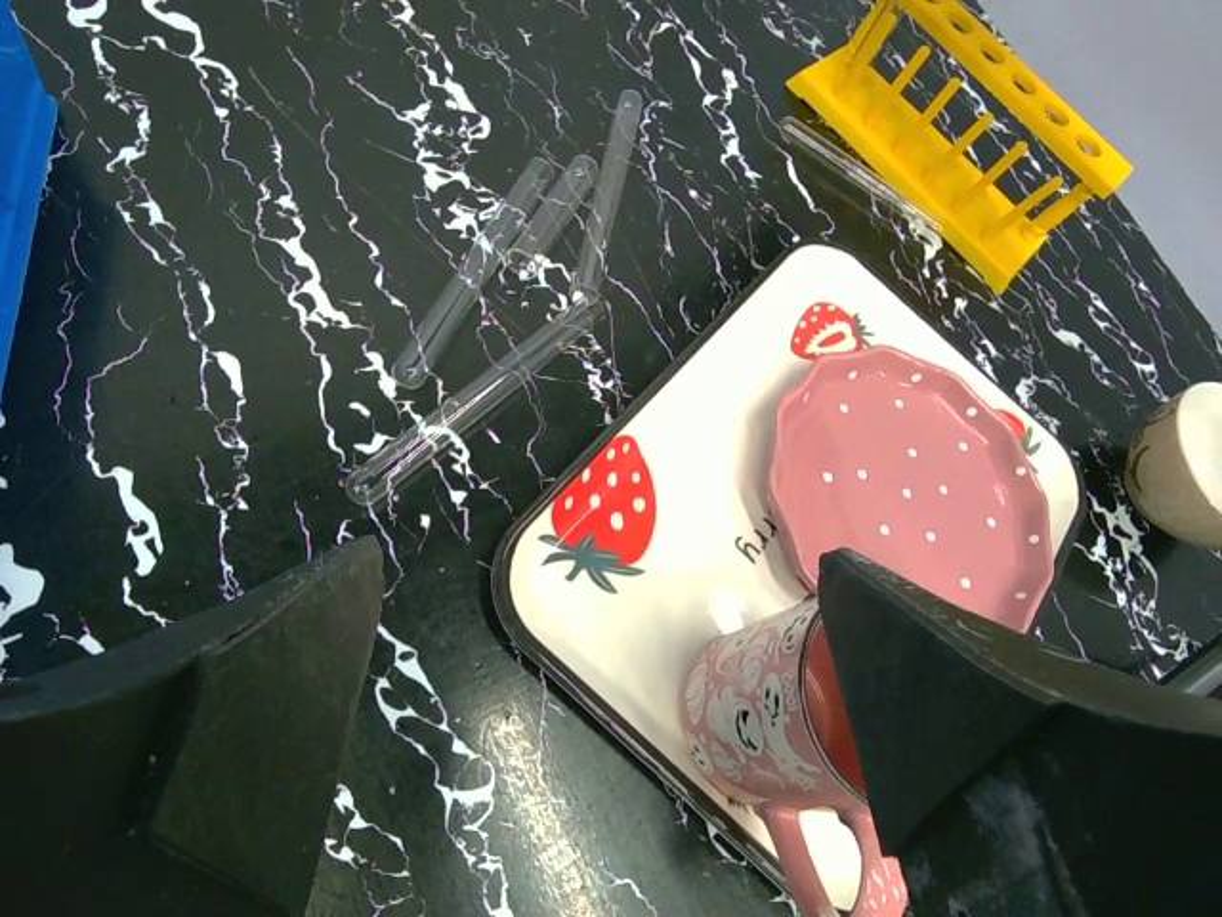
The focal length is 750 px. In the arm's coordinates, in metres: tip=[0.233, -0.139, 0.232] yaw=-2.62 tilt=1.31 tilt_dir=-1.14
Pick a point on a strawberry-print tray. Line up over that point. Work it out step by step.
Strawberry-print tray: at (646, 554)
Going straight down, the gripper lands at: (460, 698)
Offset right in the image ≈ 0.090 m
Offset up in the image ≈ 0.077 m
Image right, in the arm's axes = (cos(yaw), sin(yaw)) = (cos(-2.62), sin(-2.62)) = (-0.867, -0.498)
Image up, in the arm's axes = (-sin(yaw), cos(yaw)) = (0.498, -0.867)
Move = offset right · image right + offset up · image up = 0.090 · (-0.867, -0.498) + 0.077 · (0.498, -0.867) = (-0.040, -0.112) m
New position = tip + move = (0.233, -0.139) + (-0.040, -0.112) = (0.193, -0.251) m
Distance to move = √((-0.040)² + (-0.112)²) = 0.119 m
Lined up to begin with (within 0.02 m)? 0.119 ≥ 0.02, so no
